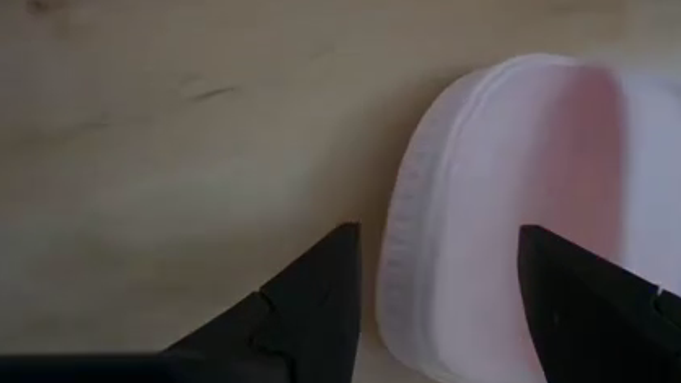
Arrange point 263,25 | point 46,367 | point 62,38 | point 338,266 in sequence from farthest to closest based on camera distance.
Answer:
point 263,25 > point 62,38 > point 338,266 > point 46,367

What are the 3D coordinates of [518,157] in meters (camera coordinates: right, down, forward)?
(0.049, -0.009, 0.140)

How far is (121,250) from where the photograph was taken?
0.120 meters

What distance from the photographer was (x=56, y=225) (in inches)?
4.49

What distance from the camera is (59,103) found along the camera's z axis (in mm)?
113

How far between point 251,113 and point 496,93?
6.5 cm

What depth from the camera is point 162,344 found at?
12.6 cm

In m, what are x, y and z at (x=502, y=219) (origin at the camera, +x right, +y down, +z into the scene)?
(0.044, 0.007, 0.140)

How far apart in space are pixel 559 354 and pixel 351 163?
0.264 ft

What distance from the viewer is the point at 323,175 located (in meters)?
0.145

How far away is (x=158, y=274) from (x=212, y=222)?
0.054 ft

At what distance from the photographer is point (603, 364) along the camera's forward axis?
7.0 centimetres

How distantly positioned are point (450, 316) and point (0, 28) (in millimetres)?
117

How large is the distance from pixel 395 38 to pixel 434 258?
0.067 metres

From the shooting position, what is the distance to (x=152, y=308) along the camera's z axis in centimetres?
12.4

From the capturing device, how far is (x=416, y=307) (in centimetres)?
13.3

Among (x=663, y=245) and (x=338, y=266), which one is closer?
(x=338, y=266)

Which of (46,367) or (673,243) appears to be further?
(673,243)

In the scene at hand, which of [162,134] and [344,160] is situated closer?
[162,134]

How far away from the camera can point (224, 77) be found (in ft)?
0.427

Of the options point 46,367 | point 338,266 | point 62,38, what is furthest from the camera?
point 62,38

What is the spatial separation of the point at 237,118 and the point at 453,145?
0.055 m

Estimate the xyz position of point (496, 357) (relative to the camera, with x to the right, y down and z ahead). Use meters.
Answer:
(0.043, 0.046, 0.144)
